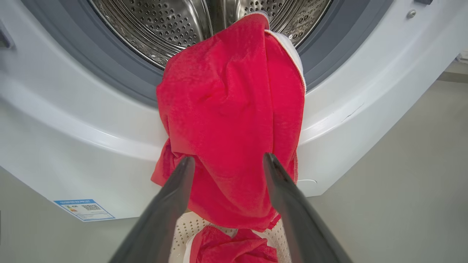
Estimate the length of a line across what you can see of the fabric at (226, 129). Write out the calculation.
Actual size ~ 26.5 cm
Endpoints: (218, 225), (237, 21)
Size in pixels = sqrt((237 - 218)**2 + (225 - 21)**2) = 205 px
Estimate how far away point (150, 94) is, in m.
0.190
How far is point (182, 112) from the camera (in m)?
0.180
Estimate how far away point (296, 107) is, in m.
0.193
